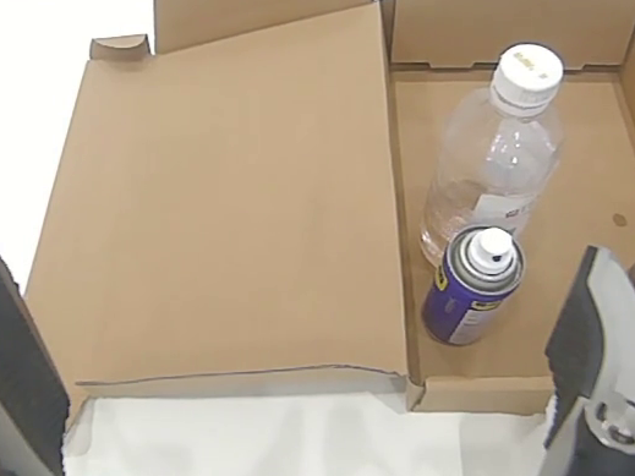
* **the spray can at (479,272) - width:** 1.6 inches
* **the bottle at (501,146) depth (from camera):** 11.9 inches
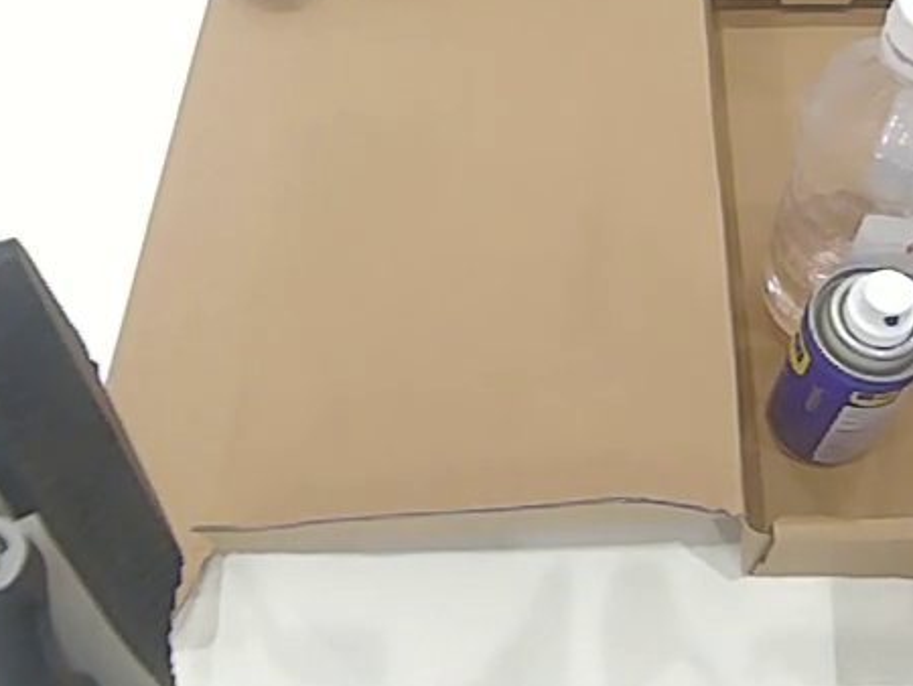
* **the spray can at (861,344) depth (from camera):** 12.3 inches
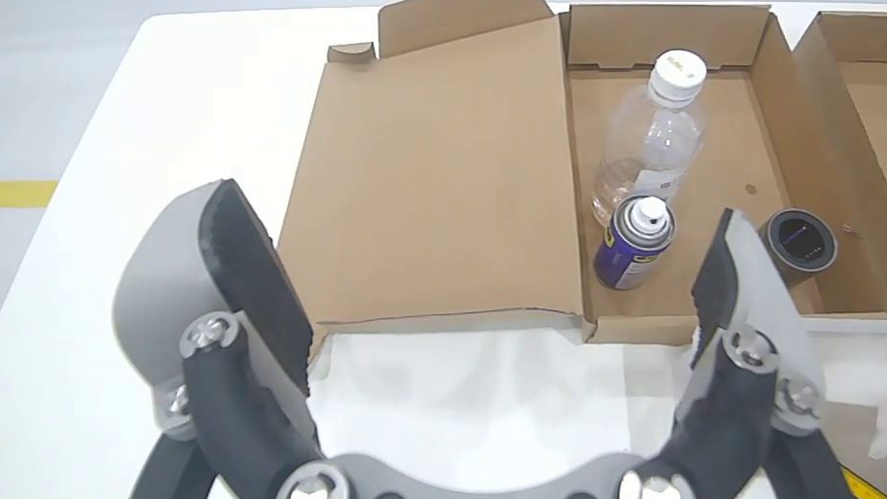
* **the blue spray can at (638,235) depth (from camera):** 12.4 inches
